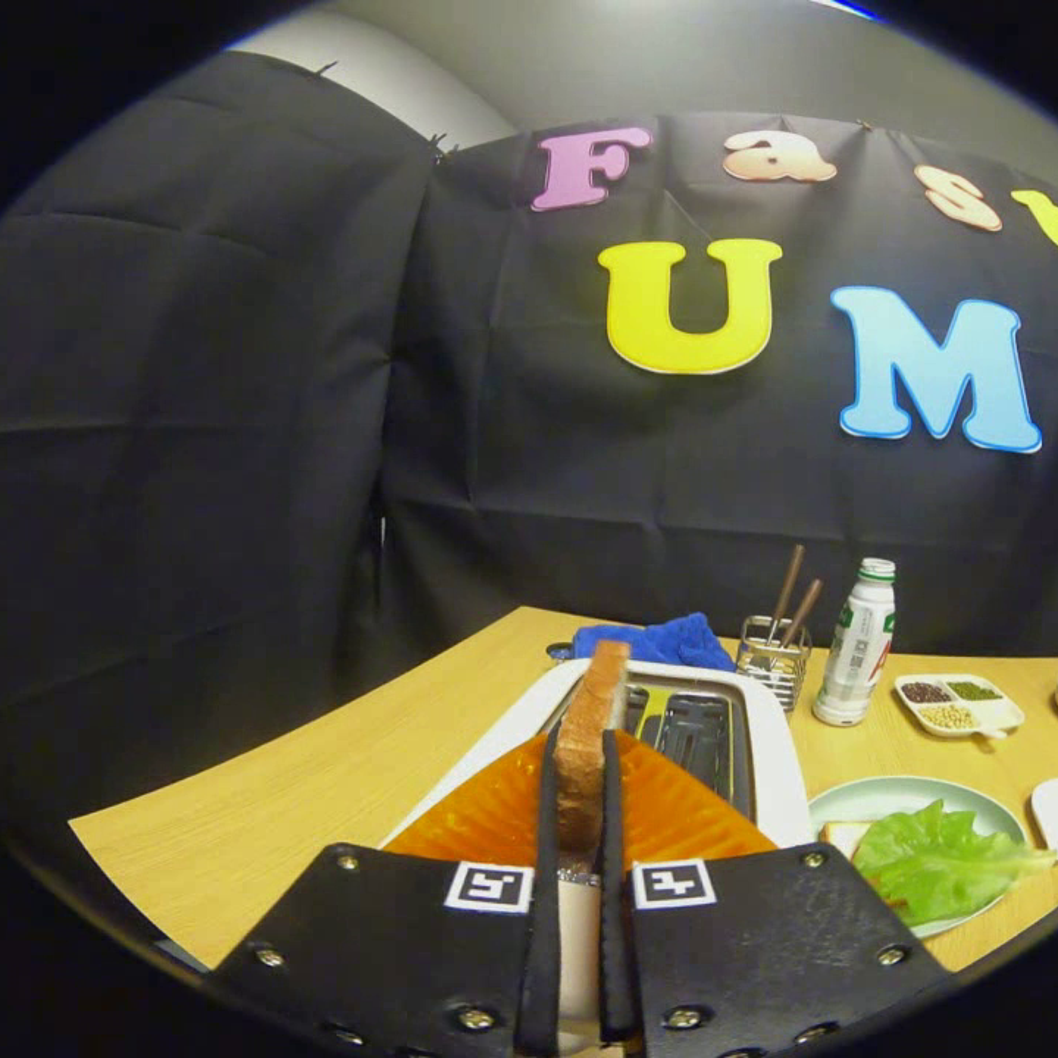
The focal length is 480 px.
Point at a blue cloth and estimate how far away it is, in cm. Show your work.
Pixel: (679, 641)
Opposite edges: (579, 630), (720, 642)
Size in pixels = √((720 - 579)² + (642 - 630)²) = 142 px
Real size ≈ 15.8 cm
Depth = focal length · real size / size in pixels = 480 · 15.8 / 142 = 53.4 cm
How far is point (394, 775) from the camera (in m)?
0.336
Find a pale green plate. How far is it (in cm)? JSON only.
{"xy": [861, 798], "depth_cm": 28.1}
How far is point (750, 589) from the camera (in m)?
0.683
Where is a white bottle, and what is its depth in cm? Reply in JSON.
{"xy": [869, 614], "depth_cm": 40.2}
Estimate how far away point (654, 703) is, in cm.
21.8
